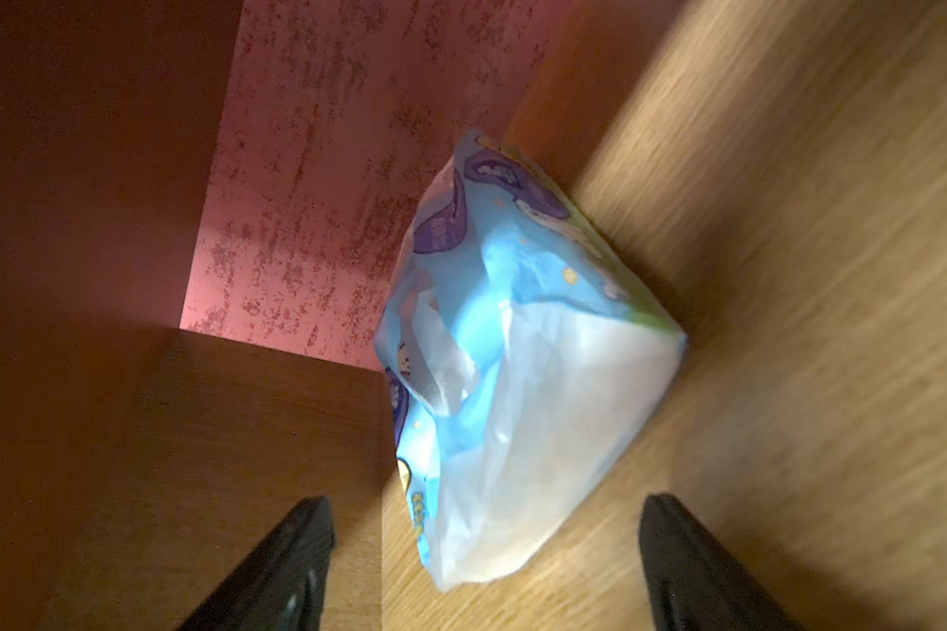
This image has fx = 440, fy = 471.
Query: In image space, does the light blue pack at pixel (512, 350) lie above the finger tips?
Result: yes
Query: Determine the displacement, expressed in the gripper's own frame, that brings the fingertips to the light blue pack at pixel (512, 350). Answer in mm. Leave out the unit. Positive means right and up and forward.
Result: [7, 30, 19]
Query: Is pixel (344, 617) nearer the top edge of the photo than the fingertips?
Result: no
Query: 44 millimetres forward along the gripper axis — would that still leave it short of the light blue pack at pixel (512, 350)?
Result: no
